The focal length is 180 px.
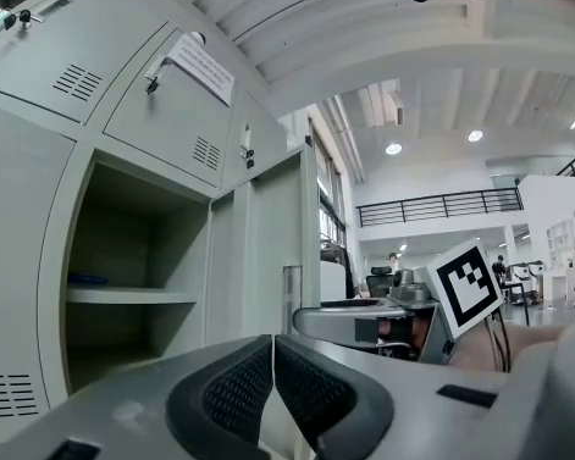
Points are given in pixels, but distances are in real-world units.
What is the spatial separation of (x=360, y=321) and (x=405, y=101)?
18.827 feet

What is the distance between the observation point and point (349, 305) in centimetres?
21.1

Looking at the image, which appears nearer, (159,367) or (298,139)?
(159,367)

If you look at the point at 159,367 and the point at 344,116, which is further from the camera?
the point at 344,116

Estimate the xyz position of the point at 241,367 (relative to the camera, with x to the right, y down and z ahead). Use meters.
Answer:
(-0.020, 0.061, 0.067)

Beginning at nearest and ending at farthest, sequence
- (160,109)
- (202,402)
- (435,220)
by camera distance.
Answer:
(202,402)
(160,109)
(435,220)

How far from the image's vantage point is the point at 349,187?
6.20 m

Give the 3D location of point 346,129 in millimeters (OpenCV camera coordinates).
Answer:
(1645, -2773, 4786)

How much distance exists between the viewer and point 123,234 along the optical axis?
1.540 ft

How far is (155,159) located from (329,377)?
377mm

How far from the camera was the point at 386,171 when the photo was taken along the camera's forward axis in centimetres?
614.8

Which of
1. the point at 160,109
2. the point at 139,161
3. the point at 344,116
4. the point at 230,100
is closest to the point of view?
the point at 139,161

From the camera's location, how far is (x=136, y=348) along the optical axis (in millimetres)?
397

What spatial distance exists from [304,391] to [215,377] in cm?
4.5

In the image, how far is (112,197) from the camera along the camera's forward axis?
1.106ft

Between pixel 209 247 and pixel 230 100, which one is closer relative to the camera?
pixel 209 247

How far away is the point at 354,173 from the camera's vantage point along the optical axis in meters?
6.41

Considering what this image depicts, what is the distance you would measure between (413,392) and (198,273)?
41.6 cm

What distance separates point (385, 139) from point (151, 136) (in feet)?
21.12

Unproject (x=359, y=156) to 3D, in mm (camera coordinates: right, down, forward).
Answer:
(2380, -2418, 5809)

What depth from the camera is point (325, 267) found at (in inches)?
30.60

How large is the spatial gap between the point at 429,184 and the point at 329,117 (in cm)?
396.8

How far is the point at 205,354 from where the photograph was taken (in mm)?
69
